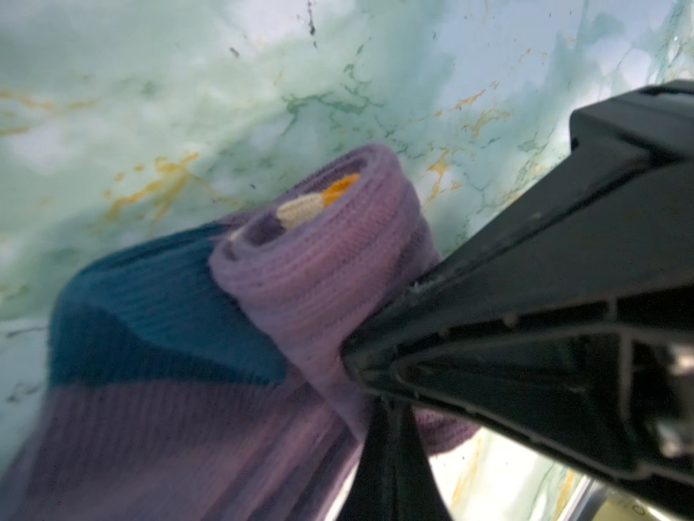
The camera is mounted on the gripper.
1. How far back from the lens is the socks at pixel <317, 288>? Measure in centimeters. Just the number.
6.6
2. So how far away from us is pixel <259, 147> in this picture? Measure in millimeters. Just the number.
86
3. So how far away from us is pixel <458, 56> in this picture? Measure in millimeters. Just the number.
105
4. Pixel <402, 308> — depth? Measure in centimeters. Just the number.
6.8
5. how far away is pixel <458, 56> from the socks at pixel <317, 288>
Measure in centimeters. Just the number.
10.3
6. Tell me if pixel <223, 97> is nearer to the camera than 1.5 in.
no
